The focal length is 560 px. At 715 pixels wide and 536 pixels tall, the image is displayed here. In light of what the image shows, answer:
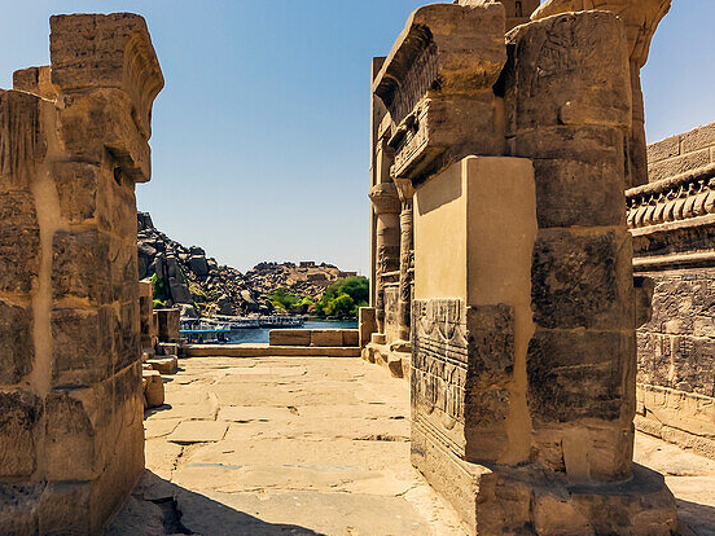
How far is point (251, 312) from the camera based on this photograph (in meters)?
70.1

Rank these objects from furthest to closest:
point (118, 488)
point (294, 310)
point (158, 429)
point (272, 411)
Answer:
point (294, 310)
point (272, 411)
point (158, 429)
point (118, 488)

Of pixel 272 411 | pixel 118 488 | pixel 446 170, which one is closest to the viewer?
pixel 118 488

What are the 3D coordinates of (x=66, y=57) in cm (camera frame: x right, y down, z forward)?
(-145, -106, 252)

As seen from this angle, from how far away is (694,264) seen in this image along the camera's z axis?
576 cm

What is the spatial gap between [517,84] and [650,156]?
7231 millimetres

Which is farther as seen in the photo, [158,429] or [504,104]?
[158,429]

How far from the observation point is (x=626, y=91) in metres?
3.24

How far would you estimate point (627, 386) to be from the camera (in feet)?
10.5

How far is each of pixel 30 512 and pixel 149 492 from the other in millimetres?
913

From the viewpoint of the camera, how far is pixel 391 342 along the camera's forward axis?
9238mm

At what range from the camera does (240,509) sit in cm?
302

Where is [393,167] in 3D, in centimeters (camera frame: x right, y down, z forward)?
(19, -72, 415)

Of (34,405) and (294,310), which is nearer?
(34,405)

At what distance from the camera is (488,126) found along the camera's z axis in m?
3.31

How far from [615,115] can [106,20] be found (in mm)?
2606

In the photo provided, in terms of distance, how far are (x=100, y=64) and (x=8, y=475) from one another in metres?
2.06

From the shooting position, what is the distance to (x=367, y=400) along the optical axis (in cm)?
628

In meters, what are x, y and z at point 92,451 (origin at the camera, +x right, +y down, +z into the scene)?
(-1.26, 0.88, 2.42)

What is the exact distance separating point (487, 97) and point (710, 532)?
2.49m

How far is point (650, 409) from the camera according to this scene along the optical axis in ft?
19.7

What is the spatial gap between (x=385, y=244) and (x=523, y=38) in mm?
7299

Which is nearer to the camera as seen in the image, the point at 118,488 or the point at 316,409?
the point at 118,488
